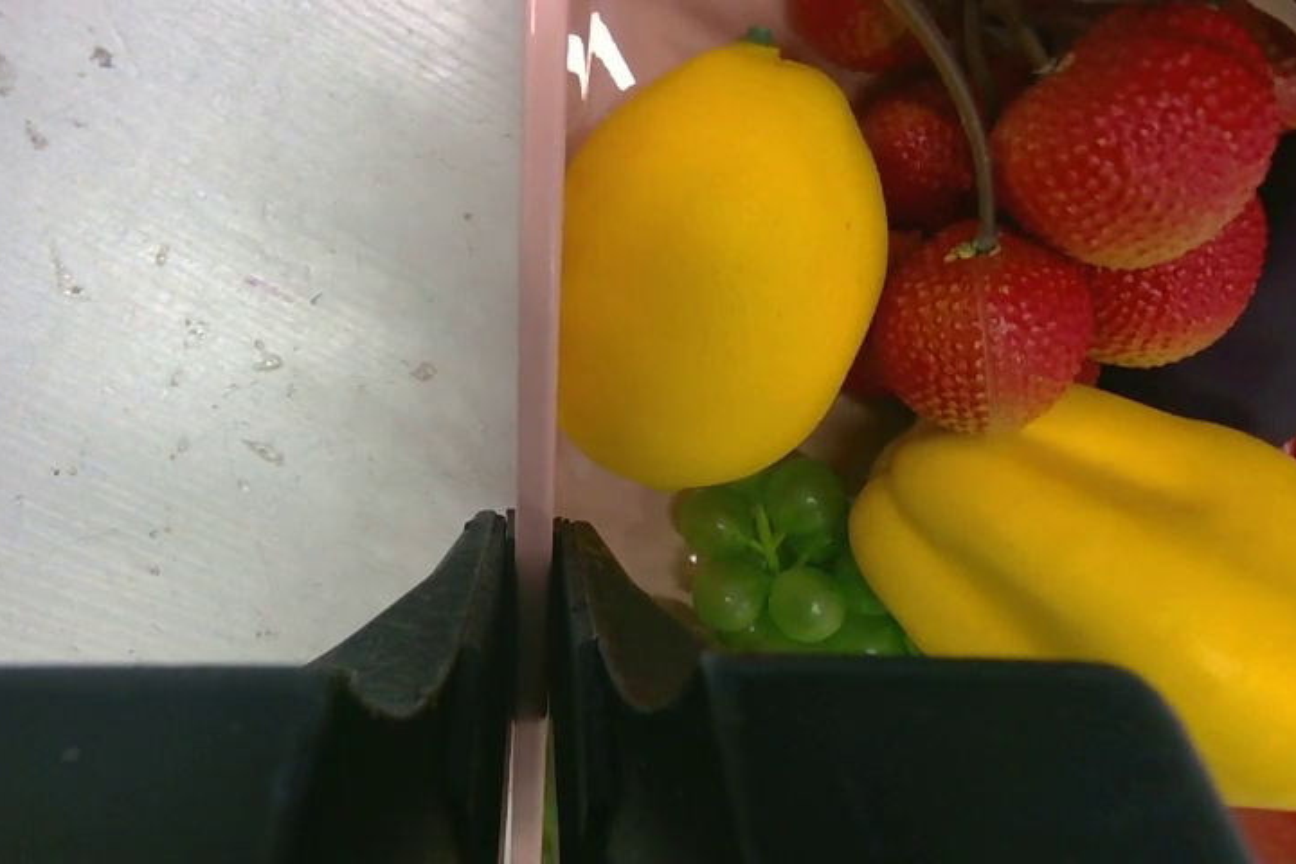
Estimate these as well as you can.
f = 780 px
Q1. Teleop here, how wide is the food at (983, 315) so I can set the jaws?
A1. About 0.034 m

Q2. How far are the dark eggplant at (1244, 386) and the food at (983, 315) from each other?
A2. About 0.076 m

Q3. For this image, determine the depth of the dark eggplant.
A3. About 0.157 m

Q4. Report the depth value at the yellow pepper.
A4. About 0.131 m

Q5. Along the viewing direction, how far away is the food at (983, 315)?
A5. About 0.129 m

